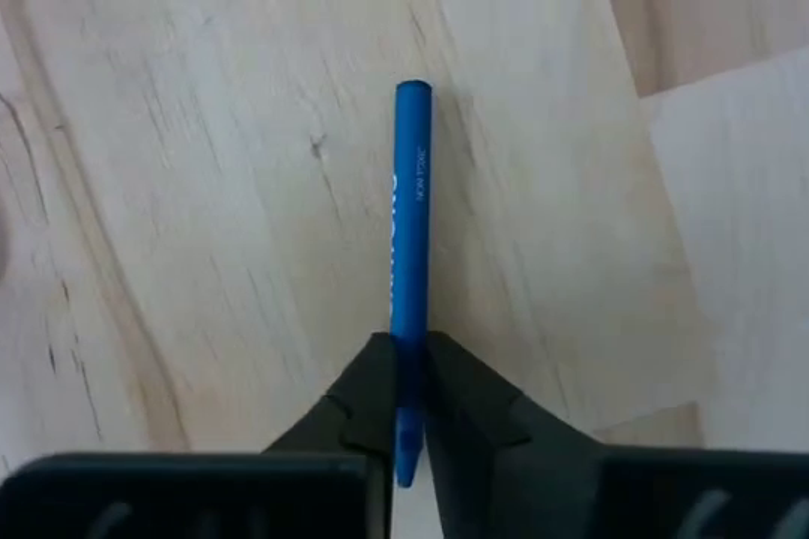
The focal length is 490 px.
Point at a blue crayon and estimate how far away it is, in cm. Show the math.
Location: (409, 255)
Opposite edges: (405, 487), (413, 80)
Size in the image = √((413 − 405)² + (487 − 80)²) = 407 px
Real size ≈ 8.0 cm
Distance = focal length × real size / size in the image = 490 × 8.0 / 407 = 9.6 cm
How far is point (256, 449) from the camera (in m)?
0.102
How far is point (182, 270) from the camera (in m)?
0.100
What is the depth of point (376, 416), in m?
0.068
